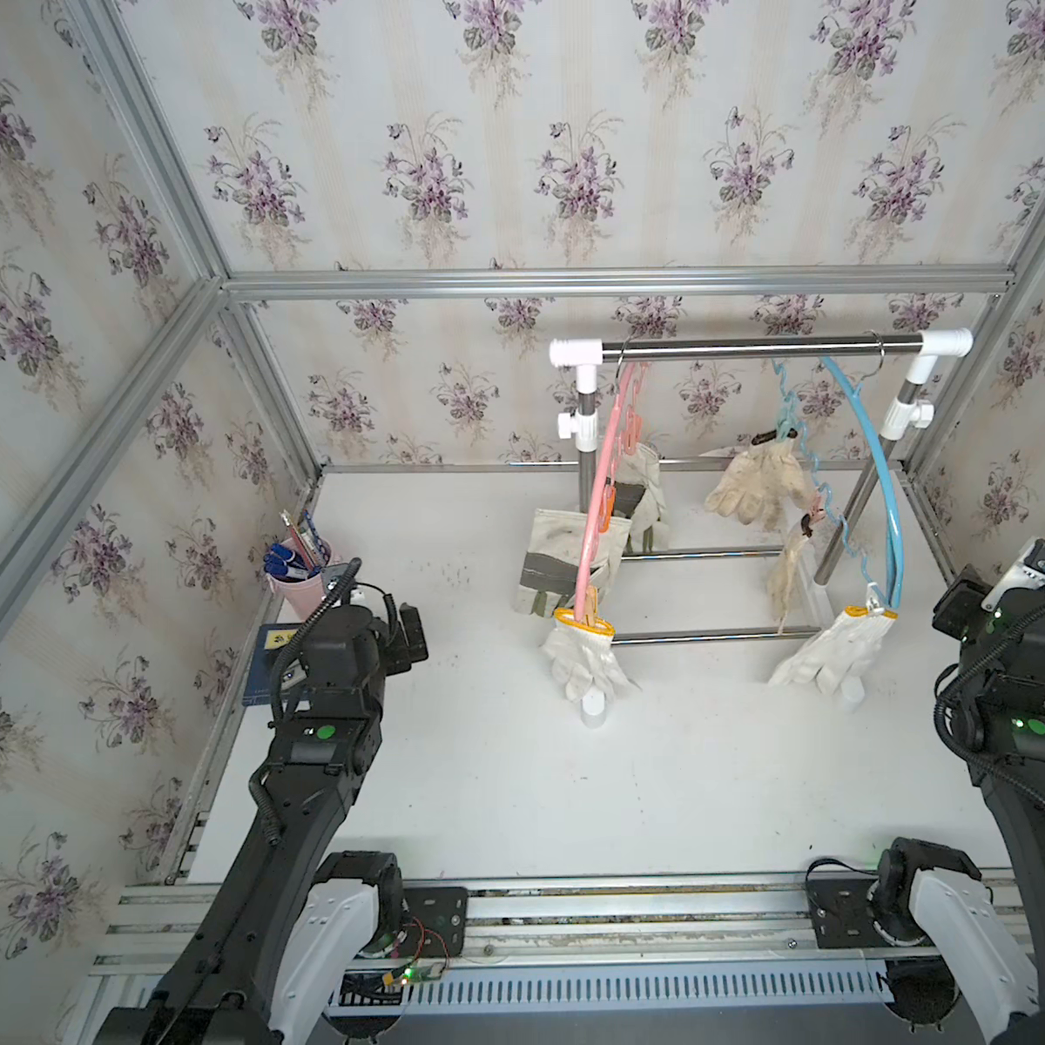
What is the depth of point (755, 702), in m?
0.924
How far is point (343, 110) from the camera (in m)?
0.817
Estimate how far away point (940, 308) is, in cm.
104.0
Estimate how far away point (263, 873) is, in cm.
46.4
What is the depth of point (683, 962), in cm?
72.9
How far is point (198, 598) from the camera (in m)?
0.948
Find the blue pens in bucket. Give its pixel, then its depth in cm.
(303, 555), 98.0 cm
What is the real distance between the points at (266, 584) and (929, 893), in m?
0.929
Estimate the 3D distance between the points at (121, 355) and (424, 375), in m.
0.444
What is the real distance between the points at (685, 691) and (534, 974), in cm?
39.6
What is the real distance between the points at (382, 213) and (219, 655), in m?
0.708
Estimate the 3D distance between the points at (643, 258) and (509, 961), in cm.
96.1
